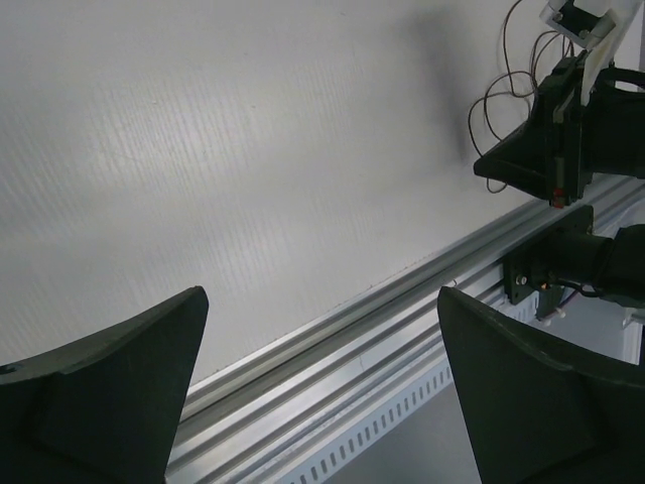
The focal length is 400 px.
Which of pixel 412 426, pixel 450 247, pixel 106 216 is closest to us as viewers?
pixel 106 216

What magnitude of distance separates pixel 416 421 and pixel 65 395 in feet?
1.454

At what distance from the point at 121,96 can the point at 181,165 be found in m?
0.051

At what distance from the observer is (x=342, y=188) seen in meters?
0.319

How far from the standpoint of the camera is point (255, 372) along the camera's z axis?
319mm

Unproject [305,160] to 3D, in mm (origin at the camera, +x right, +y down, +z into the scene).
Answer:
(-5, -68, 298)

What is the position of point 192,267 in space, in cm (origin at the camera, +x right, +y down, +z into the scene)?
(-8.2, 1.2, 27.3)

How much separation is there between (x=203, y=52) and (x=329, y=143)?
108 millimetres

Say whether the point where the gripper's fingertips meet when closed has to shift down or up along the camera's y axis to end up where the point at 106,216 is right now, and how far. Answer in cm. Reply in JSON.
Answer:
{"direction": "up", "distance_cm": 3.8}

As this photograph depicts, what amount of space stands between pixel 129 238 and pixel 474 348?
0.215m

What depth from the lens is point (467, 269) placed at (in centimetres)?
42.5

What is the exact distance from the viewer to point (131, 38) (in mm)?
227

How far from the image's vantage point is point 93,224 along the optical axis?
0.237 meters

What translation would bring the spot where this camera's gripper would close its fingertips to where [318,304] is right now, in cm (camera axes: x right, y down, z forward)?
(0.7, 2.8, 18.5)

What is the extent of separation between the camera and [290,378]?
13.33 inches

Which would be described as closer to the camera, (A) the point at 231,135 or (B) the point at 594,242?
(A) the point at 231,135

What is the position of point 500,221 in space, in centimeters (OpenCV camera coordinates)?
(21.5, -3.3, 44.2)

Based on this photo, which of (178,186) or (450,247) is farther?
(450,247)

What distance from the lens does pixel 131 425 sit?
0.093m

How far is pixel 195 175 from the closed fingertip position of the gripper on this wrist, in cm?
15.0

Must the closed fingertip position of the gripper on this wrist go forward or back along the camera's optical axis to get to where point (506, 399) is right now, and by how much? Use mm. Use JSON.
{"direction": "back", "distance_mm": 58}

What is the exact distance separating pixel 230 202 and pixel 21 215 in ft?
0.388

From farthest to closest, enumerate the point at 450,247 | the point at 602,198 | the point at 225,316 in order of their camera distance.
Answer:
the point at 602,198 → the point at 450,247 → the point at 225,316

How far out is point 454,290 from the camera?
133 millimetres

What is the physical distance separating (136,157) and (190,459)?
22.8 centimetres

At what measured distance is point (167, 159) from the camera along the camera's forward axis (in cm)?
25.0
